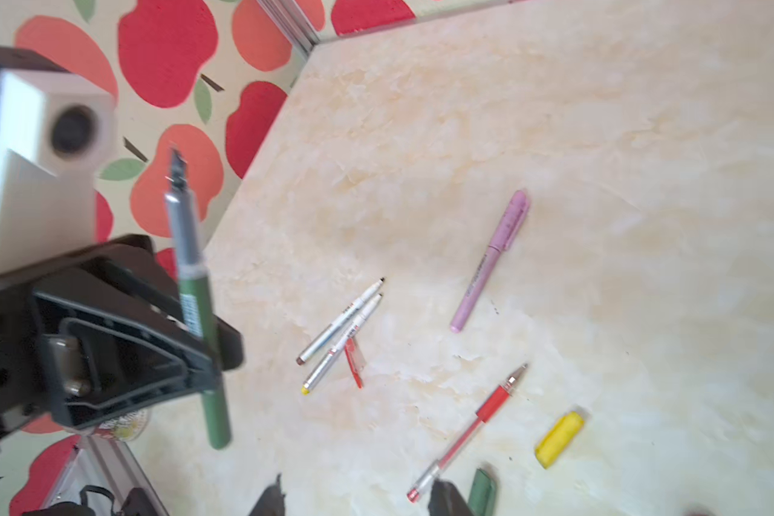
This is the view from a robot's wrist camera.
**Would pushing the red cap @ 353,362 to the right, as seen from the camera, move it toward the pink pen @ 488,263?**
yes

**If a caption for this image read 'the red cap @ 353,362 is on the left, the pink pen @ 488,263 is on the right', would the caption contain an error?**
no

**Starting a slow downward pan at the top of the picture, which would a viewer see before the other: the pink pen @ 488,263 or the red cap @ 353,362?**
the pink pen

